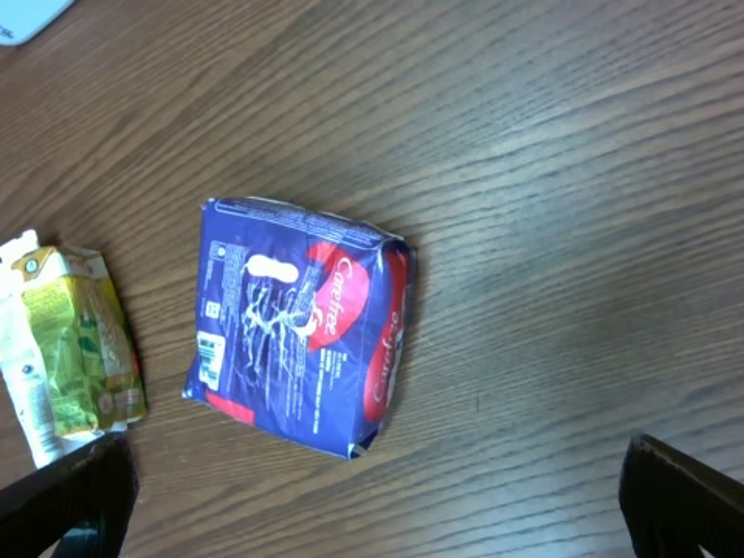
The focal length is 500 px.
**Question:** By how much, and which way, is the purple packet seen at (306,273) off to the side of the gripper?
[A] 3.8 centimeters to the left
[B] 3.8 centimeters to the right
**Answer:** [A]

